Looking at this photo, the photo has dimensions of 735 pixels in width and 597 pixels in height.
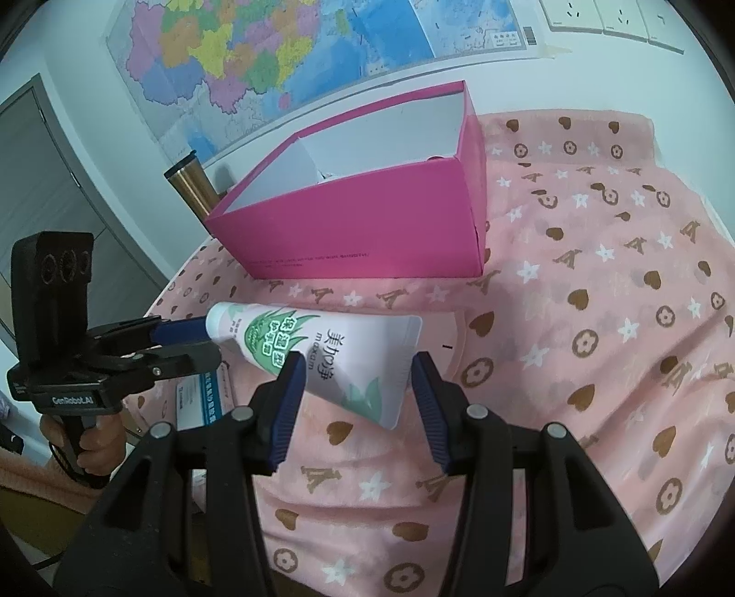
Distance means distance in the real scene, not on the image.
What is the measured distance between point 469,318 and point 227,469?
7.10 inches

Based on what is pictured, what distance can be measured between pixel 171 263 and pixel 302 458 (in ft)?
4.779

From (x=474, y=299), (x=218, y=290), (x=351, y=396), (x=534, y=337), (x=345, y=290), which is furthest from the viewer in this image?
(x=218, y=290)

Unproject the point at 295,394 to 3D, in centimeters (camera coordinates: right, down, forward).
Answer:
(-2.2, 3.6, 9.3)

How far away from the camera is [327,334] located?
131 mm

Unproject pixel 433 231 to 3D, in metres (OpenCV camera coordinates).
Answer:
(0.054, -0.042, 0.196)

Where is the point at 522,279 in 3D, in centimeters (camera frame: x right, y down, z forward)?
(12.6, -0.9, 19.2)

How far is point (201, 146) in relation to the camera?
562 mm

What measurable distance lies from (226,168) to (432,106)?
0.515 meters

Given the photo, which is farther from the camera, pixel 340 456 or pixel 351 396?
pixel 340 456

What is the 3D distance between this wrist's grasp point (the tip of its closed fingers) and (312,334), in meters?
0.028

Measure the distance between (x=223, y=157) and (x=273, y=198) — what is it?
493mm

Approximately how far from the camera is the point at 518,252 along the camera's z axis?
210mm

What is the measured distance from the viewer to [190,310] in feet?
1.259

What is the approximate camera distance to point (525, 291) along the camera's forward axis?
0.604 ft

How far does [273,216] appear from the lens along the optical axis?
0.243m

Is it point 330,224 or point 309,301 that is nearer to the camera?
point 330,224

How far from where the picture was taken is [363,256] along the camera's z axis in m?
0.246

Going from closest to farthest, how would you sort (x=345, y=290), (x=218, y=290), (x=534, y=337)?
(x=534, y=337), (x=345, y=290), (x=218, y=290)

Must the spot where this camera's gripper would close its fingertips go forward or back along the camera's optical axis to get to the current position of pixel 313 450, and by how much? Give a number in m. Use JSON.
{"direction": "forward", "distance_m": 0.041}

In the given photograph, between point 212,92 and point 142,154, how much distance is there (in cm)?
47.2

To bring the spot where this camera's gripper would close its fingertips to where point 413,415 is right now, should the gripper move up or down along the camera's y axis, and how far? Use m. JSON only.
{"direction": "down", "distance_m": 0.042}

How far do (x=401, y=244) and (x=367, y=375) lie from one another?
128mm

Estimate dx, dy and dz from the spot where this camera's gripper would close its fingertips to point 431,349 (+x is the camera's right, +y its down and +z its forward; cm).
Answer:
(4.8, 0.3, 5.5)

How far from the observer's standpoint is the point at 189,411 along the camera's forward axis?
0.226 meters

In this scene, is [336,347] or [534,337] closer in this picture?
[336,347]

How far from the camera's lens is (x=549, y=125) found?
26.5cm
